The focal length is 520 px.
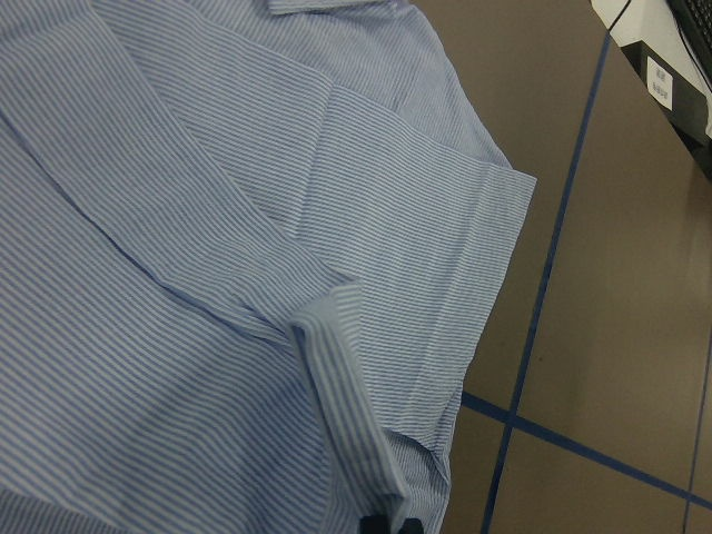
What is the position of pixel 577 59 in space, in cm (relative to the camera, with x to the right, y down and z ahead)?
(20.7, -19.7, 48.3)

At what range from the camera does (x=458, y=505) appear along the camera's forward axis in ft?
1.207

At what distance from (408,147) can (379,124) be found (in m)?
0.028

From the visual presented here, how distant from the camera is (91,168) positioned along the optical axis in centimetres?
22.1

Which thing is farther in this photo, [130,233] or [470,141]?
[470,141]

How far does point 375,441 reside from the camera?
0.167 meters

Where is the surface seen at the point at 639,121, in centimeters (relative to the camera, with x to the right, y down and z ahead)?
(30.7, -16.1, 56.1)

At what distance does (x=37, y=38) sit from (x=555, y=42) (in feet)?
1.348

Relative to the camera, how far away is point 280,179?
278 mm

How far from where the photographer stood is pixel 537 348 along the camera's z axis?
43.4 centimetres

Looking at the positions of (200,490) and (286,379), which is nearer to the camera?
(200,490)

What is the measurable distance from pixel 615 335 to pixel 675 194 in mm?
224

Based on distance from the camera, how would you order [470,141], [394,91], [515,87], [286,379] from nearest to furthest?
[286,379], [394,91], [470,141], [515,87]

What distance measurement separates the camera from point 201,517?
0.218 meters

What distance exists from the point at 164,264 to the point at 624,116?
503 mm

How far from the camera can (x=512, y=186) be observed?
0.396 meters

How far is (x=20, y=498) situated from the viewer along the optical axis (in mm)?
201

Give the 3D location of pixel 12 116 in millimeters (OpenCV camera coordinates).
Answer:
(-136, -61, 204)

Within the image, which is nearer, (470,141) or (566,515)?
(470,141)

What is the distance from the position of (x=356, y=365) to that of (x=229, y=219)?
0.385ft

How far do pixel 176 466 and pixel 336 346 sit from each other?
9.9 cm

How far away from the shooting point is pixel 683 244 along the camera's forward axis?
0.632 m

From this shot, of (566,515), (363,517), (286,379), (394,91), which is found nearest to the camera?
(363,517)
